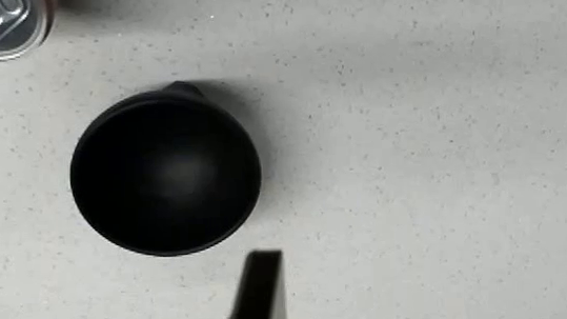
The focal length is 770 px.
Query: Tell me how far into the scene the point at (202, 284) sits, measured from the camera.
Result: Depth: 64.0 centimeters.
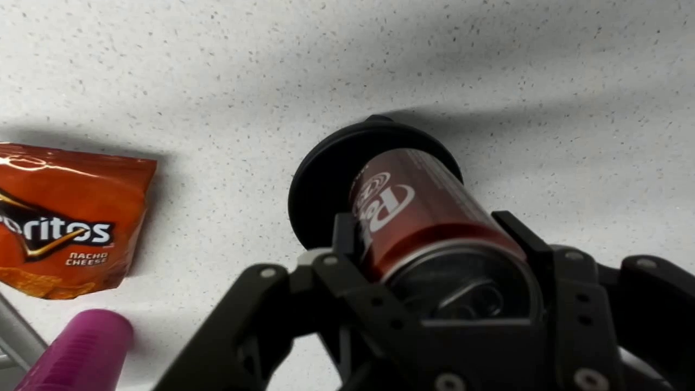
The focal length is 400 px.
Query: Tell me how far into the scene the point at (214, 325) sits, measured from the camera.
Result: Depth: 9.5 centimeters.
